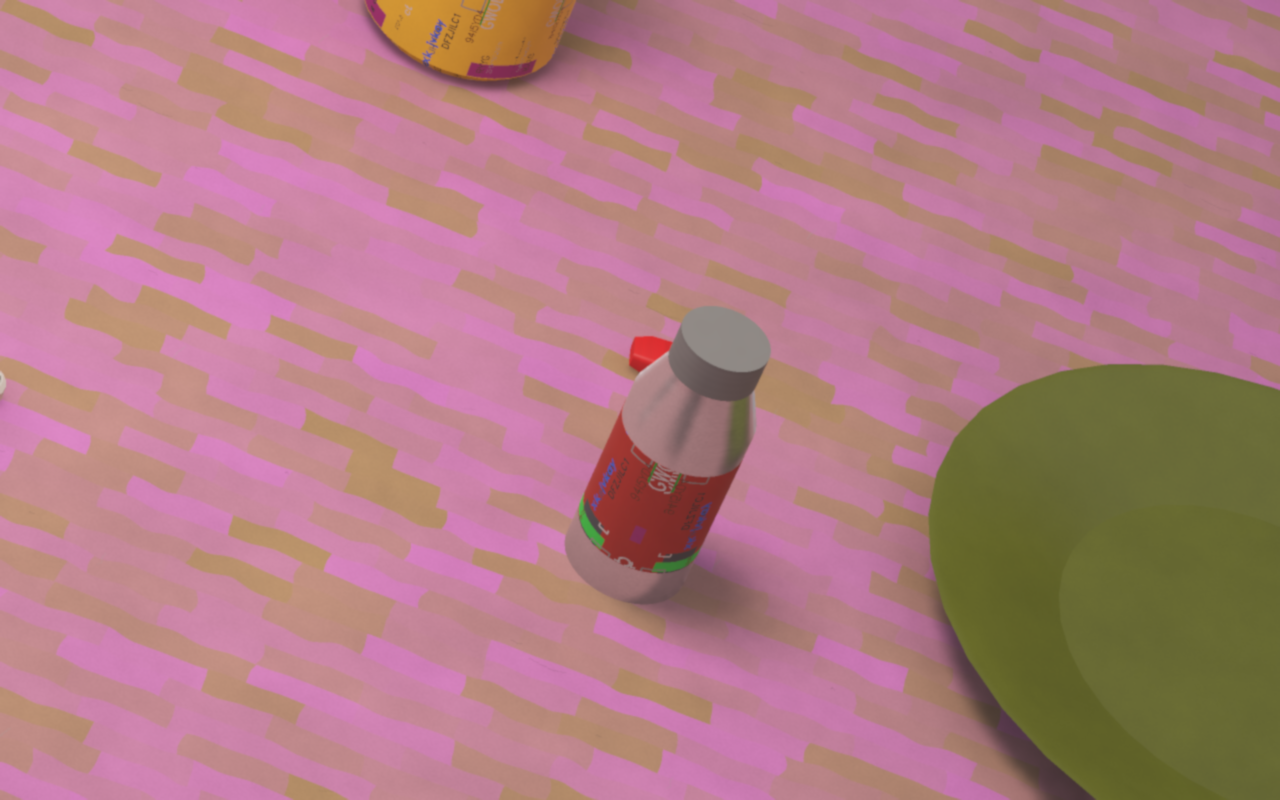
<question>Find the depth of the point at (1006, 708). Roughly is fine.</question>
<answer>That's 1.5 metres.</answer>
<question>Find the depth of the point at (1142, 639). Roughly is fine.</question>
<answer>That's 1.5 metres.</answer>
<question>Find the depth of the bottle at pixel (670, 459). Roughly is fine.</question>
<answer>That's 1.4 metres.</answer>
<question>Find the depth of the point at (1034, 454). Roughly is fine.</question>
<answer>That's 1.6 metres.</answer>
